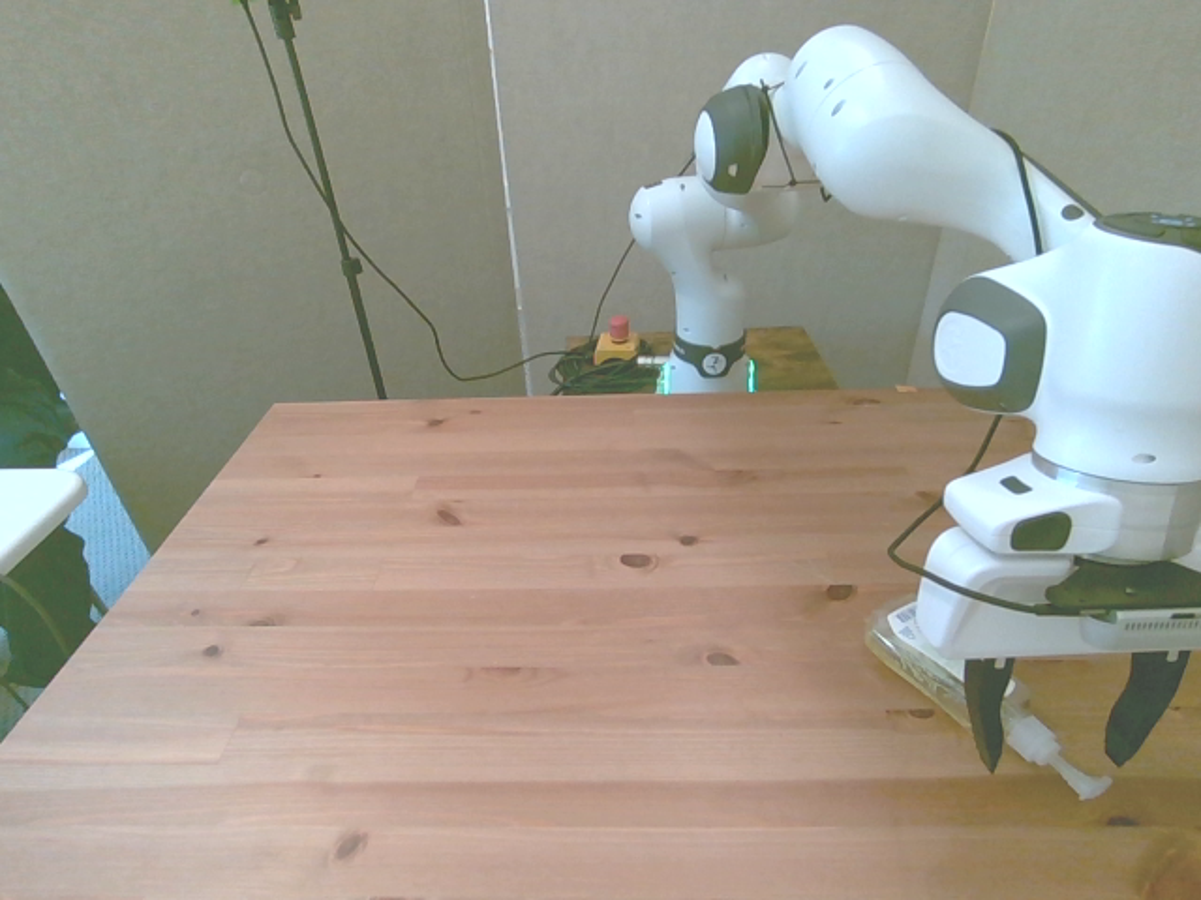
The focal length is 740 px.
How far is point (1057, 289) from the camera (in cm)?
41.3
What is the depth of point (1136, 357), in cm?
37.2
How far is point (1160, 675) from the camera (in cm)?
46.1
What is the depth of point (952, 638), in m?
0.443
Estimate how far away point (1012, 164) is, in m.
0.562
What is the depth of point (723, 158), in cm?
73.1
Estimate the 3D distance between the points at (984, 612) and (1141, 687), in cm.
13.1
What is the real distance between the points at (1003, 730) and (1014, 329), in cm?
25.5
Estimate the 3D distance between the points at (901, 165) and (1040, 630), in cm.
35.7
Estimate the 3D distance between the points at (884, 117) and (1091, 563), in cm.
35.9
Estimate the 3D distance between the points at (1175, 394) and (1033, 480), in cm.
8.5
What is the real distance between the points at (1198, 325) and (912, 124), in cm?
28.3
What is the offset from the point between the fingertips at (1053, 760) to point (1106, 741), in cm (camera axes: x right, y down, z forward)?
3.9, -1.0, 0.6
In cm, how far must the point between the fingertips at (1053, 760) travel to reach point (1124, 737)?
4.6
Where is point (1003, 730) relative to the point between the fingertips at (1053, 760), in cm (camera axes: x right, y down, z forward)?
-4.6, -2.8, -2.1
